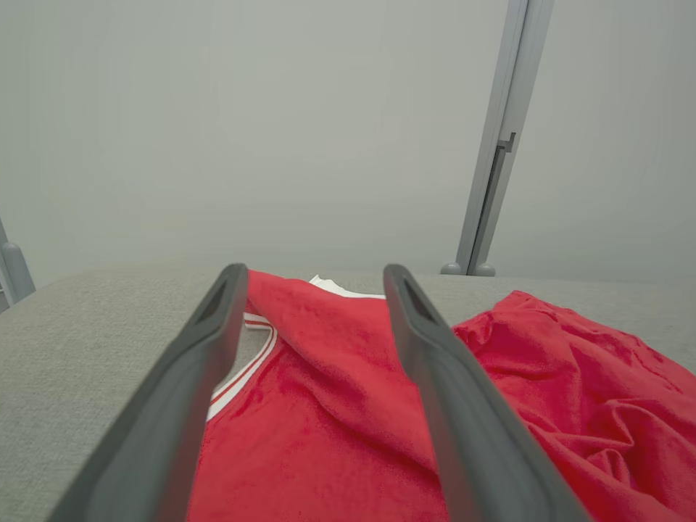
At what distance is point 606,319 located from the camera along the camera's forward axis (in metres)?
0.373

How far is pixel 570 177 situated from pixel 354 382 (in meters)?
0.662

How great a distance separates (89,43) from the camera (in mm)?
565

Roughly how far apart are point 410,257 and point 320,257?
0.622 feet

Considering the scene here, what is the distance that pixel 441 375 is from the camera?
0.072m

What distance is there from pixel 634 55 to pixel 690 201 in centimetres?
31.8

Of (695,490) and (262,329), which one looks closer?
(695,490)

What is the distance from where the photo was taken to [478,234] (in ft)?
2.468

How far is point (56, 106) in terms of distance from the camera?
0.612 meters

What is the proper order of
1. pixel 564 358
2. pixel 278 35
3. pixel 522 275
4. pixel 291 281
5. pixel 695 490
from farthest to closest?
1. pixel 522 275
2. pixel 278 35
3. pixel 291 281
4. pixel 564 358
5. pixel 695 490

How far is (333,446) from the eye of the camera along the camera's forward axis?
212mm

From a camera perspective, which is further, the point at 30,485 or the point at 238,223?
the point at 238,223

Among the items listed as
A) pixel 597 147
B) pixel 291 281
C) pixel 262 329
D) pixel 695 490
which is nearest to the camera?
pixel 695 490

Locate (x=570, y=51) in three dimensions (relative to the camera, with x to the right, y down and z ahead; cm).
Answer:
(36.4, -34.4, 58.2)

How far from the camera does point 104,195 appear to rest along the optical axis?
0.697 meters

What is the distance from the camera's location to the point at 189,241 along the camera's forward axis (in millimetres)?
746

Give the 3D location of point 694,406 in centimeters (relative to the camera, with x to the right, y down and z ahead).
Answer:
(20.5, 8.6, 21.6)

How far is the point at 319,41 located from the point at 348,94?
96mm

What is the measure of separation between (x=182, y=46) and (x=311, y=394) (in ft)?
2.030

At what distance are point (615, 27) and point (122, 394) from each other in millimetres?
820

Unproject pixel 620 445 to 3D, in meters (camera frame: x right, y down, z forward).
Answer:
(0.151, 0.103, 0.203)

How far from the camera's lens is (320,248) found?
2.463ft

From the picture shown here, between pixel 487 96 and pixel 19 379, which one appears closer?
pixel 19 379
